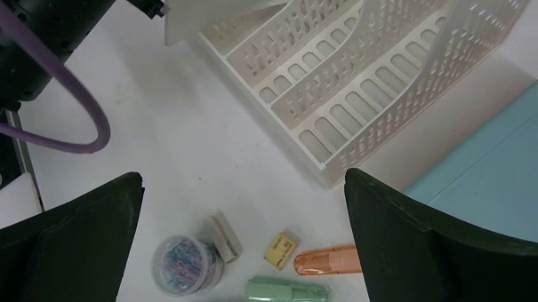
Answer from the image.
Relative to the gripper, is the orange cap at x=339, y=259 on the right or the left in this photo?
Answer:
right
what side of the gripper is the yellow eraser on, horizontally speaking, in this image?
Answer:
right
